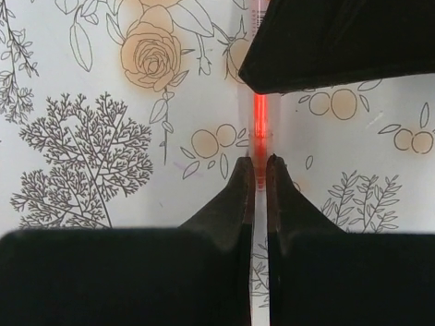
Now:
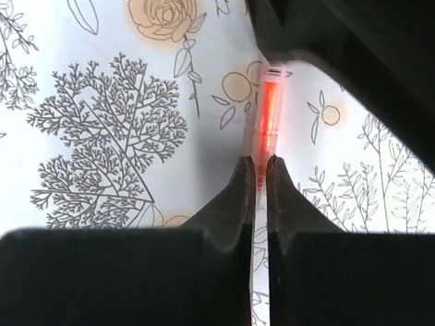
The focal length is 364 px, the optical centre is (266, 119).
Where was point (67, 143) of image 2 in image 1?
[48, 160]
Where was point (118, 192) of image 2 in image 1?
[83, 213]
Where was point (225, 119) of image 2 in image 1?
[189, 171]
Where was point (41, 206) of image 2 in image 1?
[17, 208]
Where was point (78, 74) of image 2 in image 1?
[68, 103]
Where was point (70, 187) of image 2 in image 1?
[44, 199]
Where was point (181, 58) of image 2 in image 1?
[158, 107]
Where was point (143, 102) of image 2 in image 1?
[118, 139]
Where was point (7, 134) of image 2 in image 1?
[2, 141]
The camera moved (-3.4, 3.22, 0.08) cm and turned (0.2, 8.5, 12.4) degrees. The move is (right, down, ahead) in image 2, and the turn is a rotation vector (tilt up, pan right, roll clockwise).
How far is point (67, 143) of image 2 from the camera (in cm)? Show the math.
Match in image 1: (48, 160)
Lens distortion: small
Corrected for the turn = (48, 160) rotated by (-0.2, -8.5, -12.4) degrees = (-17, 223)
Shift in x = -17 - 67 = -84 px
Pixels from centre = -17 - 266 = -283 px
Depth = (focal length × move right - pixels from centre × move ahead) / shift = (364 × (-3.4) - (-283) × 0.08) / (-84) = (-1237.6 - (-22.64)) / (-84) = -1214.96 / (-84) = 14.5 cm
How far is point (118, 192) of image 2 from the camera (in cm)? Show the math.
Match in image 1: (83, 213)
Lens distortion: small
Corrected for the turn = (83, 213) rotated by (-0.2, -8.5, -12.4) degrees = (37, 269)
Shift in x = 37 - 118 = -81 px
Pixels from centre = 37 - 266 = -229 px
Depth = (focal length × move right - pixels from centre × move ahead) / shift = (364 × (-3.4) - (-229) × 0.08) / (-81) = (-1237.6 - (-18.32)) / (-81) = -1219.28 / (-81) = 15.1 cm
